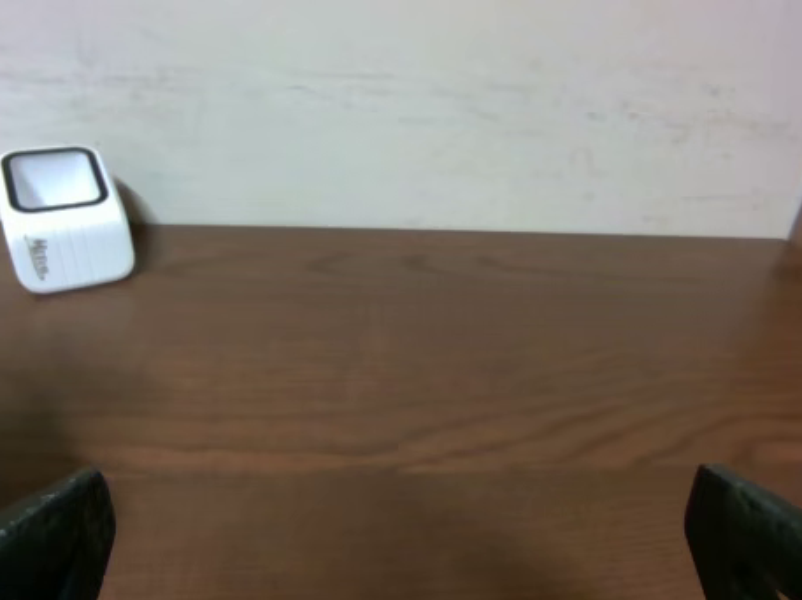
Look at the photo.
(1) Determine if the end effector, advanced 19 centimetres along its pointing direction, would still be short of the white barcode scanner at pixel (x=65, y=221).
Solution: yes
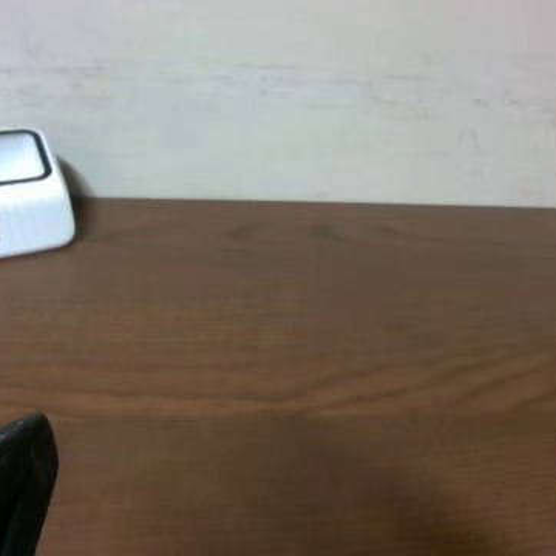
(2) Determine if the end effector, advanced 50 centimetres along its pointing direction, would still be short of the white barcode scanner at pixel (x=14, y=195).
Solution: no
